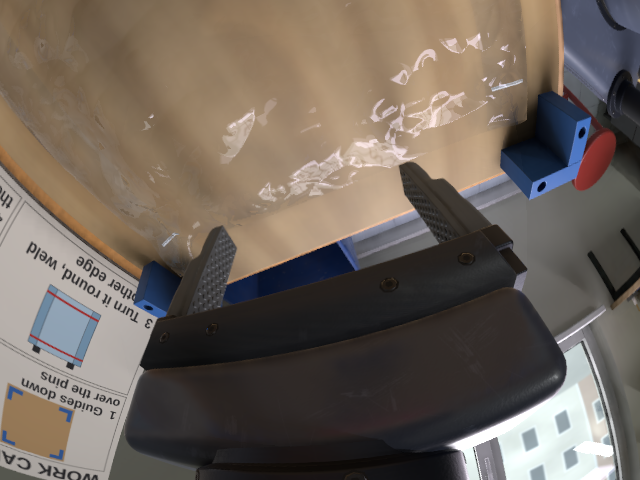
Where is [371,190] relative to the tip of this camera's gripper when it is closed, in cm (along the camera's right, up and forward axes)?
(4.0, 1.5, 2.1)

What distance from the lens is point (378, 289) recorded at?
0.201 feet

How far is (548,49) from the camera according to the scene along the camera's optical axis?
94mm

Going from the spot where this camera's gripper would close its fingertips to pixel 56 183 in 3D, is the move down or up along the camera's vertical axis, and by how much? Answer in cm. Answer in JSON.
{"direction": "up", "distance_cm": 2.3}

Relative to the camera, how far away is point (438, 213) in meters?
0.099

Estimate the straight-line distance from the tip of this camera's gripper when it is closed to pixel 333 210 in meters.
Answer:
0.034

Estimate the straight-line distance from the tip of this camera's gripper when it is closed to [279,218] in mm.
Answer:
38

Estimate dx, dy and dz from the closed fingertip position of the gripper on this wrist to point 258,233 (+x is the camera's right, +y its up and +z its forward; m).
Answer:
(-0.041, -0.014, 0.038)

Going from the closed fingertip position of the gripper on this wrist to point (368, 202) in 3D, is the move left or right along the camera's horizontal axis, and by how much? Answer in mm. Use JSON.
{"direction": "right", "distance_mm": 39}

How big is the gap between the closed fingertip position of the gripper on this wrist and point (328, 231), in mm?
50

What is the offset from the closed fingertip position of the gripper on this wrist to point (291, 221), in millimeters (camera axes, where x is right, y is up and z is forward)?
(-15, -5, 34)

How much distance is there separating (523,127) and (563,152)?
36 mm

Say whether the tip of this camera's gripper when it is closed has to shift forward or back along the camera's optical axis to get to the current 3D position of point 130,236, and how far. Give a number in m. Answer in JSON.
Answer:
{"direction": "forward", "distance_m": 0.020}

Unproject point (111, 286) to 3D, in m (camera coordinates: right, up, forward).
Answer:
(-0.217, -0.048, 0.212)

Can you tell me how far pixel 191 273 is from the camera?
0.122 m

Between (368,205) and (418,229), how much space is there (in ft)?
3.984

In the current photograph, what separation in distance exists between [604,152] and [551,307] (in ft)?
2.205

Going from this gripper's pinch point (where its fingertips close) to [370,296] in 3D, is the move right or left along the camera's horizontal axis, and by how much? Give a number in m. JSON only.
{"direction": "right", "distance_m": 0.017}

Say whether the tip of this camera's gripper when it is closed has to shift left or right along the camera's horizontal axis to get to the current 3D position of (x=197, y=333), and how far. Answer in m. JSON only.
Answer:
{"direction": "left", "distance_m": 0.031}

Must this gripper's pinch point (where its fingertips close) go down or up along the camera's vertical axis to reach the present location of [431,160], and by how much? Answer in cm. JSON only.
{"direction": "up", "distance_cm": 3.5}
